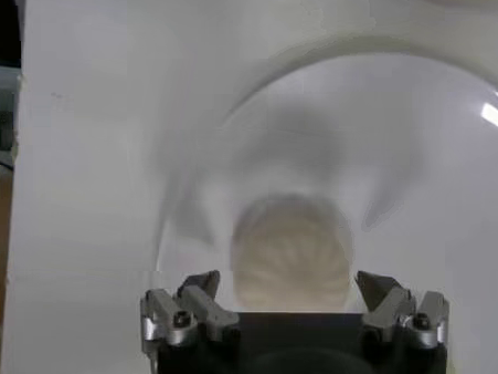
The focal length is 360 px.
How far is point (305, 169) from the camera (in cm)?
25.3
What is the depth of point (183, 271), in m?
0.245
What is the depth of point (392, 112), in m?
0.249
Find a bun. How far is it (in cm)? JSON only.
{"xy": [293, 253], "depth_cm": 25.3}
